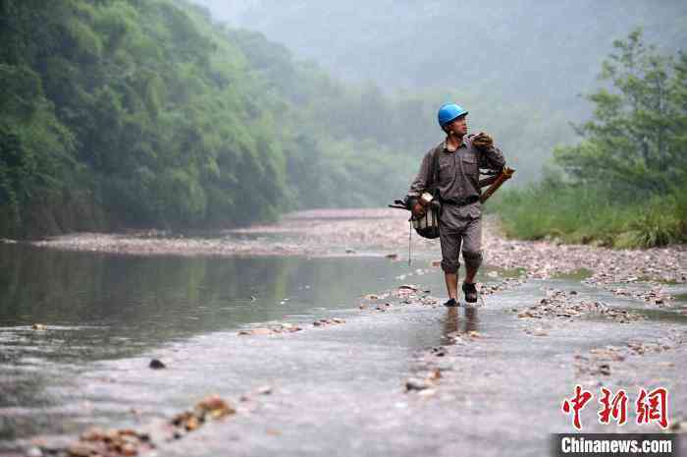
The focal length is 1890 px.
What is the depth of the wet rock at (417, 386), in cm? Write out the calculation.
Opposite edges: (404, 386), (430, 386)
Actual size ≈ 15.5 cm
Size in the image = 430 - 404 = 26 px
Depth = focal length * actual size / size in the image = 1890 * 15.5 / 26 = 1126.7 cm
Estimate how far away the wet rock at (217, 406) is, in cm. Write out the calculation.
Opposite edges: (195, 408), (234, 408)
Actual size ≈ 20.2 cm
Size in the image = 234 - 195 = 39 px
Depth = focal length * actual size / size in the image = 1890 * 20.2 / 39 = 978.9 cm
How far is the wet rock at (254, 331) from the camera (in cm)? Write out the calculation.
Opposite edges: (238, 332), (275, 330)
Actual size ≈ 31.7 cm
Size in the image = sqrt((275 - 238)^2 + (332 - 330)^2) = 37 px
Depth = focal length * actual size / size in the image = 1890 * 31.7 / 37 = 1619.3 cm
